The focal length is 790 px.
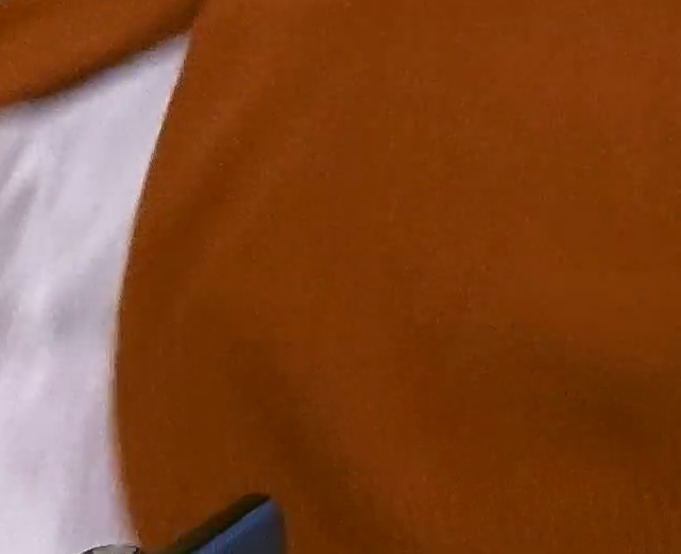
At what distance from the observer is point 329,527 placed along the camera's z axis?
0.626ft

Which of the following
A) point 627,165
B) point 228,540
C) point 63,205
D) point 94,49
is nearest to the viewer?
point 228,540

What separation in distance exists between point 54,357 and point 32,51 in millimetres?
177

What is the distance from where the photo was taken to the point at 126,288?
23.7cm

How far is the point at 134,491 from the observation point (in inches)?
7.99

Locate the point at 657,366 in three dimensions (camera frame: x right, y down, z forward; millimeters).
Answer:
(80, 23, 188)

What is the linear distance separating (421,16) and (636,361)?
15.7 cm

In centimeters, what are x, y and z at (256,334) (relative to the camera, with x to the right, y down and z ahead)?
(-2.4, 1.6, 21.9)

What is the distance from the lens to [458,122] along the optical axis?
249 mm

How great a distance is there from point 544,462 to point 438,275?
0.060 meters

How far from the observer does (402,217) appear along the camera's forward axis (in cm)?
23.1

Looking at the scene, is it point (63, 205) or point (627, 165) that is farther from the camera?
point (63, 205)

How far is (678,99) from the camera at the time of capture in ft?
0.776

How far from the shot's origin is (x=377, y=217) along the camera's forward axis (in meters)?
0.233

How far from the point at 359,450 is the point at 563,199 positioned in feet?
0.306

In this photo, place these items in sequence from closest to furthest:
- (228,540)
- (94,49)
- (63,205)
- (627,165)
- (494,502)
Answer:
(228,540), (494,502), (627,165), (63,205), (94,49)

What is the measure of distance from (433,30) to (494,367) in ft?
0.448

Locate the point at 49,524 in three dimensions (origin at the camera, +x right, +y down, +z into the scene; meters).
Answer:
(-0.094, 0.074, 0.228)

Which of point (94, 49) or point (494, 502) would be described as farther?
point (94, 49)

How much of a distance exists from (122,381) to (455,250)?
102 mm

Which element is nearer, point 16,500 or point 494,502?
point 494,502

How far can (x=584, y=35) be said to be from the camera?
0.263 meters

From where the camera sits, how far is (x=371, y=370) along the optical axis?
20.8cm
